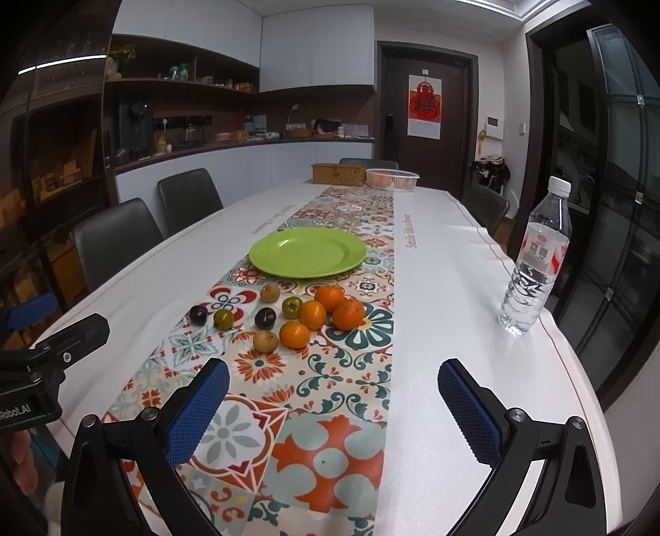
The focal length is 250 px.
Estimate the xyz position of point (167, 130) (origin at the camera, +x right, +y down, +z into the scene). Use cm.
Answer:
(-115.4, -106.2, 123.5)

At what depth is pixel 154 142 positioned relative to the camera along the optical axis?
116.4 cm

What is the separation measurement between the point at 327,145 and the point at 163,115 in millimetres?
1361

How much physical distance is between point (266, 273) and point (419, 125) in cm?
243.8

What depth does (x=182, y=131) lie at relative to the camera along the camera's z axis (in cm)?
137.2

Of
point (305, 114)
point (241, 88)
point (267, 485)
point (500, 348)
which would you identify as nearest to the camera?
point (267, 485)

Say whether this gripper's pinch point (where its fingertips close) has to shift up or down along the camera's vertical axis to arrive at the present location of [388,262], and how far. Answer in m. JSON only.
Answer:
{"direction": "up", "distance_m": 0.076}

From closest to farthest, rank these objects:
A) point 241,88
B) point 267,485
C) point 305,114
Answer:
point 267,485, point 241,88, point 305,114

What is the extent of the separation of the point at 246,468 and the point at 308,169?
2249 millimetres

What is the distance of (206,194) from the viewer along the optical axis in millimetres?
1190

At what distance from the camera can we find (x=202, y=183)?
1167mm

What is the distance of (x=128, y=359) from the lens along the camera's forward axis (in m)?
0.241

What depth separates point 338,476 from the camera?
16.1 cm

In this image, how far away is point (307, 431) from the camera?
19.7 cm

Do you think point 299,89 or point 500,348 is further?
point 299,89

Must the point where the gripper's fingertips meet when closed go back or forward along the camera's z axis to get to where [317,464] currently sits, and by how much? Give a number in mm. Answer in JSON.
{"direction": "forward", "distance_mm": 40}

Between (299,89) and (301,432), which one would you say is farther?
(299,89)

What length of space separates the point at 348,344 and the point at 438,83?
271.8 cm

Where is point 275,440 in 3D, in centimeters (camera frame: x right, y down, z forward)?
(-5.1, 13.6, 18.7)

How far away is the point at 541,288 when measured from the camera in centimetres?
24.7

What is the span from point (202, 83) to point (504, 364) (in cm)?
212.3

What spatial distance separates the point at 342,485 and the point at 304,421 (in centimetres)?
7.1

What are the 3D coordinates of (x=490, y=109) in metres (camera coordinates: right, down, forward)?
(1.472, -1.643, 1.626)

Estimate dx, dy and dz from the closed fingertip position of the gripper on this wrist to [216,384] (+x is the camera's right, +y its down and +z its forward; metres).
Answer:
(-0.050, 0.005, -0.037)

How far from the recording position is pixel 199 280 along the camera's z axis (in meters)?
0.411

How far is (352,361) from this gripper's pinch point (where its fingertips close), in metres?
0.149

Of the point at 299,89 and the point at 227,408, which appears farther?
the point at 299,89
